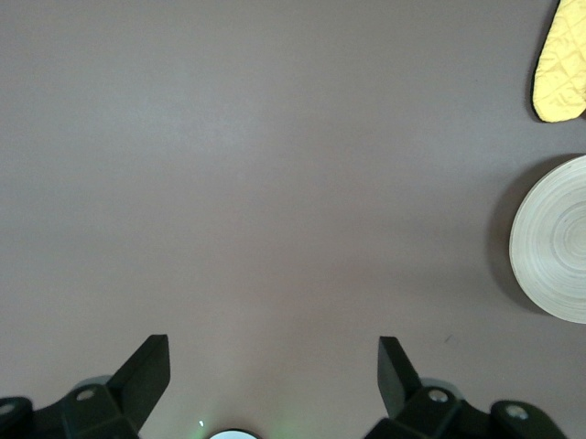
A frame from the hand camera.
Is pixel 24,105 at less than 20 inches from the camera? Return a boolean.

False

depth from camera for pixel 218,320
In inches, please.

Estimated at 26.8 inches.

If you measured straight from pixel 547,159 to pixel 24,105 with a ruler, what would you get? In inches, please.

Straight line: 36.6 inches.

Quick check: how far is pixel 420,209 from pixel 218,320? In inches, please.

About 16.9 inches.

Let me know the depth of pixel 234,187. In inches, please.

Somewhere near 25.1 inches.

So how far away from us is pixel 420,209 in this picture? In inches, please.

Estimated at 25.0 inches.

